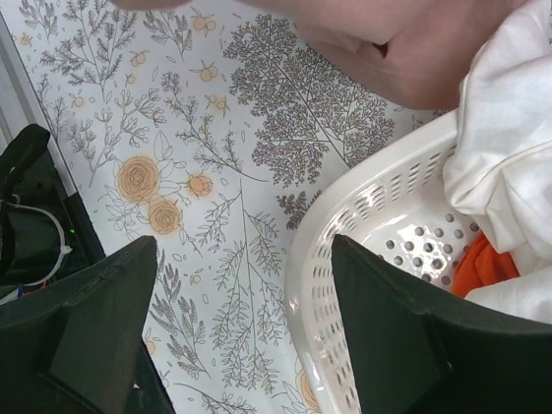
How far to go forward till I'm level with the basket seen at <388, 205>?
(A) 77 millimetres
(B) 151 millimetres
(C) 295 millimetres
A
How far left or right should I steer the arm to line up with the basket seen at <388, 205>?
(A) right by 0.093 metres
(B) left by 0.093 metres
A
